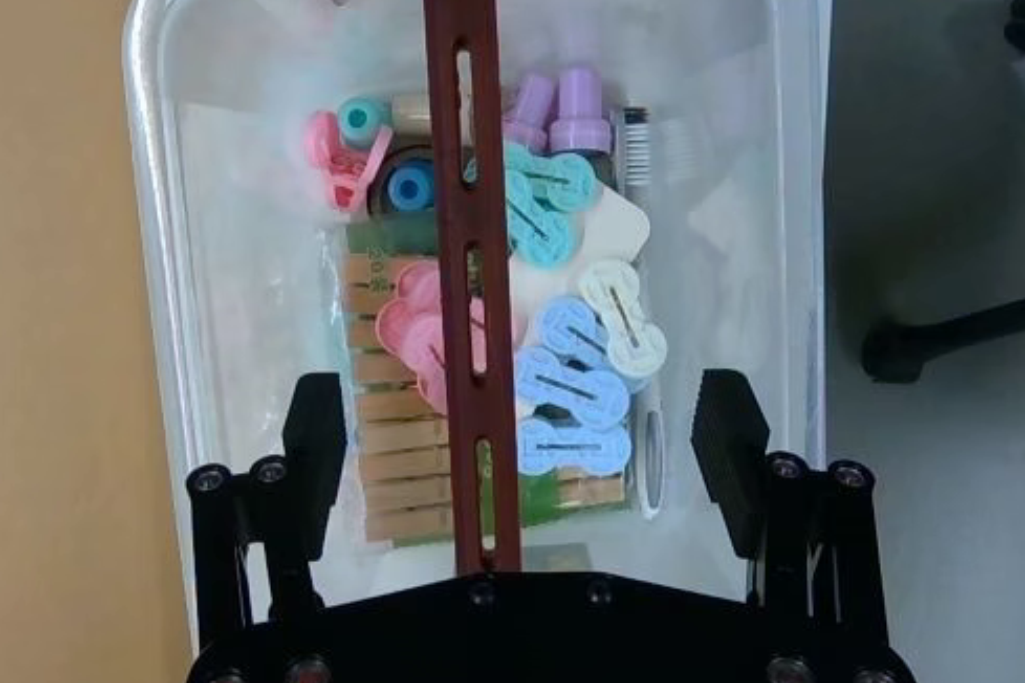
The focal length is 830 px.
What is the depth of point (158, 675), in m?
0.478
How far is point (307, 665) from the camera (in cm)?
11.1
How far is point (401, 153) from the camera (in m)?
0.360
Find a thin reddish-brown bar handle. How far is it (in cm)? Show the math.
Pixel: (460, 3)
Edges: (438, 243), (505, 239)
Apparent size = √((505 − 438)² + (243 − 239)²) = 67 px
True size ≈ 1.7 cm
Depth = focal length × true size ÷ apparent size = 830 × 1.7 ÷ 67 = 21.1 cm
